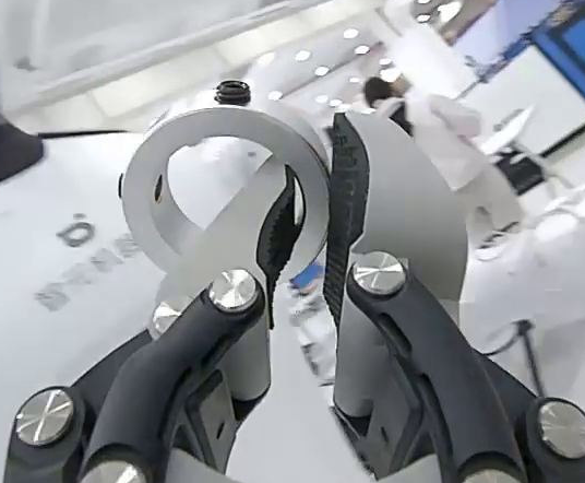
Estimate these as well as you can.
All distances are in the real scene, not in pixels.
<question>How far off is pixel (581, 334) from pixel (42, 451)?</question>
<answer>It comes to 2526mm.</answer>
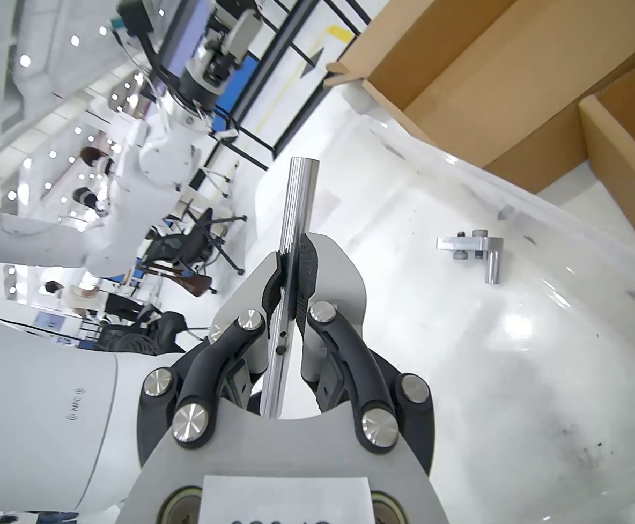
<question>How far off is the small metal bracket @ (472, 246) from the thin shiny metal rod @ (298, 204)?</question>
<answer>It comes to 148mm.</answer>
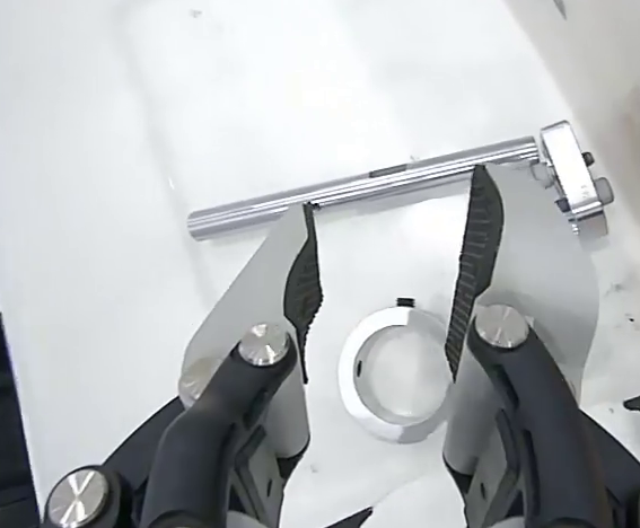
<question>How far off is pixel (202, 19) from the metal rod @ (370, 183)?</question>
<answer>It comes to 133mm.</answer>
